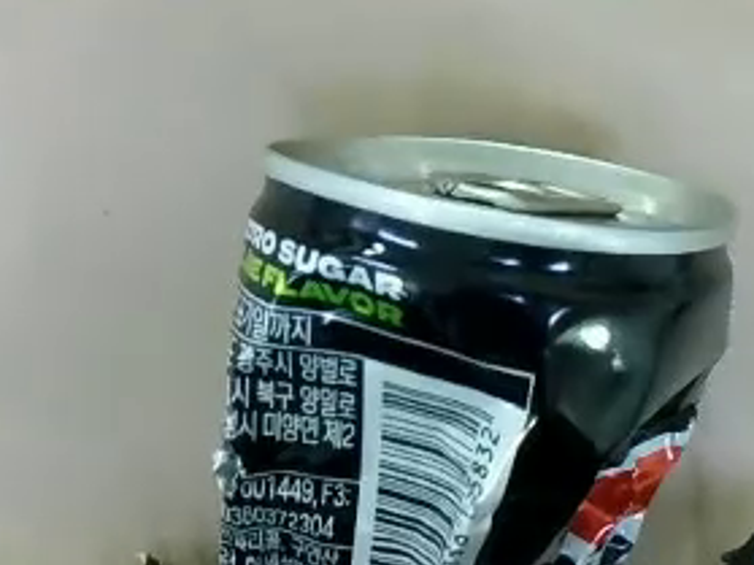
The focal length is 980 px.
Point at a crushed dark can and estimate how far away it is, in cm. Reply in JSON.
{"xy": [476, 344], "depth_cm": 9.4}
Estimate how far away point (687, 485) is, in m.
0.140
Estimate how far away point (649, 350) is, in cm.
9.6
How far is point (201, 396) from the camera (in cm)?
13.6
